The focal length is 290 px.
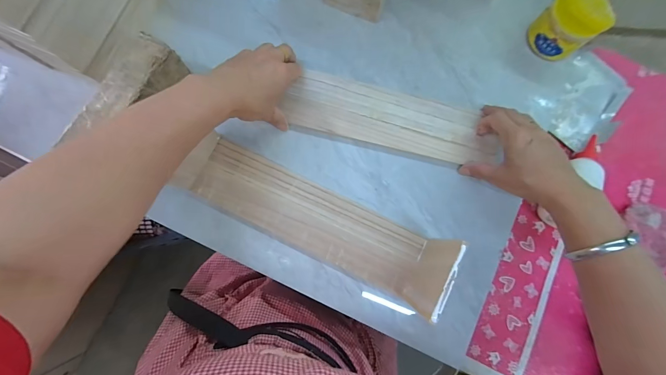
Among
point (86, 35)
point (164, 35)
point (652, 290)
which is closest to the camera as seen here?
point (652, 290)

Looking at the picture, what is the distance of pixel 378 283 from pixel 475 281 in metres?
0.134

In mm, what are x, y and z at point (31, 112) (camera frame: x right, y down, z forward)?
(-447, -112, 428)

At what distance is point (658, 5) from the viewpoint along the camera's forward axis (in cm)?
51.0

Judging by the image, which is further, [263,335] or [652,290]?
[263,335]

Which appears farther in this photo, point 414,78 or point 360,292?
point 414,78

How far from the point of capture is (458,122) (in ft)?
1.386

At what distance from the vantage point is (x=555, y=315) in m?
0.408

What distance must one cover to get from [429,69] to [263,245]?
0.361 meters

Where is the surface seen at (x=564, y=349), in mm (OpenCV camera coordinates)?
(324, 226, 403)

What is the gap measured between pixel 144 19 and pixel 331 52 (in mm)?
273

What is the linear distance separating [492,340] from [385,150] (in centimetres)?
30.3

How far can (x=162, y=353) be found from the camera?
370 millimetres

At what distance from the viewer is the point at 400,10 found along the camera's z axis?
0.458m

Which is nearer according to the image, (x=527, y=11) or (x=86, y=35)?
(x=86, y=35)

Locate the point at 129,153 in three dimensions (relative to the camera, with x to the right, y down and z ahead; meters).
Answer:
(-0.152, -0.026, 0.215)

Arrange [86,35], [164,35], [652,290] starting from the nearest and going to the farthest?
[652,290] → [86,35] → [164,35]

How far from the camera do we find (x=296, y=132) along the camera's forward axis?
16.40 inches

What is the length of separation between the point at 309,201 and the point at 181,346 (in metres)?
0.252

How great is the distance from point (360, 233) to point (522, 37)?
15.79 inches

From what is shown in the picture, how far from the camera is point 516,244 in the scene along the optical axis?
425 mm

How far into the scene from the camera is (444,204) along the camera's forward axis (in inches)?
16.36

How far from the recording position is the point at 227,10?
0.452 metres
